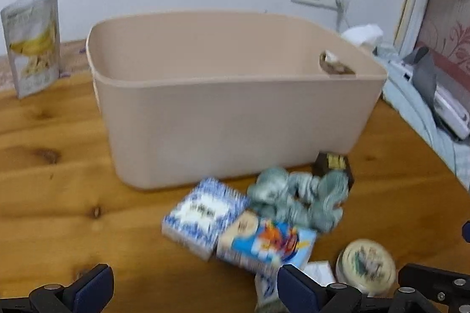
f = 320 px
would the blue-patterned box at pixel (203, 215) be more than 0.08 metres across
Answer in JSON. Answer: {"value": false}
For this image, determine the depth of the banana snack pouch. I need it in m. Answer in JSON. Answer: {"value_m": 0.377}
How far apart are the round wooden table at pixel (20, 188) and the blue-patterned box at pixel (203, 215) in real space, point to point? I need it in m. Answer in JSON. Answer: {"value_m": 0.194}
